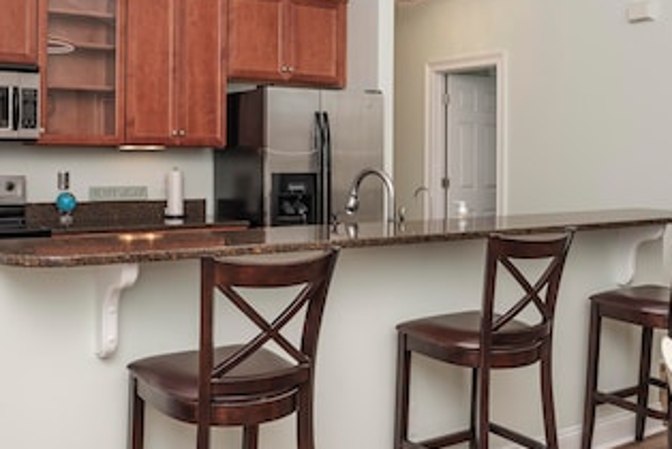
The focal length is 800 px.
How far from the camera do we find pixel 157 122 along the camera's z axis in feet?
15.7

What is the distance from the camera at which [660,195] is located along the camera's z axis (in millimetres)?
5063

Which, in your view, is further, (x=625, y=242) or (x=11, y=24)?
(x=11, y=24)

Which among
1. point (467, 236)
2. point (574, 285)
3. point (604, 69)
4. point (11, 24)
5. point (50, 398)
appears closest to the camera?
point (50, 398)

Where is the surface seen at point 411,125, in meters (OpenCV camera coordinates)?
(0.66, -0.87, 6.89)

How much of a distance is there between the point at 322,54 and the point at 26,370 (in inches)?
142

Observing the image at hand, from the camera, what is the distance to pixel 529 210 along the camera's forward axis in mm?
5844

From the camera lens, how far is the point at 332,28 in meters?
5.42

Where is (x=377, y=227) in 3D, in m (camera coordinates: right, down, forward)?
(0.15, 0.01, 2.89)

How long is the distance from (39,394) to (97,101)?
2.74 metres

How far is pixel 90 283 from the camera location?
2290mm

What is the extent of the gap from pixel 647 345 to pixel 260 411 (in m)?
2.09

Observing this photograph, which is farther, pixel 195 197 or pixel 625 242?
pixel 195 197

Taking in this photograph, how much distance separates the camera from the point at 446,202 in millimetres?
6692

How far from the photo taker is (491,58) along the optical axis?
611 centimetres

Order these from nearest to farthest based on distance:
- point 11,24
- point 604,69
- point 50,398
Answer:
point 50,398, point 11,24, point 604,69

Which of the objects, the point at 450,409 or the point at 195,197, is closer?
the point at 450,409

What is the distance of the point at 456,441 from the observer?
2.95 meters

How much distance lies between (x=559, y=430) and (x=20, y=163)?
3.31 meters

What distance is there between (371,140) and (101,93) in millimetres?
1701

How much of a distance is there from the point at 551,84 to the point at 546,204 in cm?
86

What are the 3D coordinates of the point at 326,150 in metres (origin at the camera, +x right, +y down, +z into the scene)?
(-0.06, -0.46, 4.96)

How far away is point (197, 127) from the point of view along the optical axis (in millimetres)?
4911
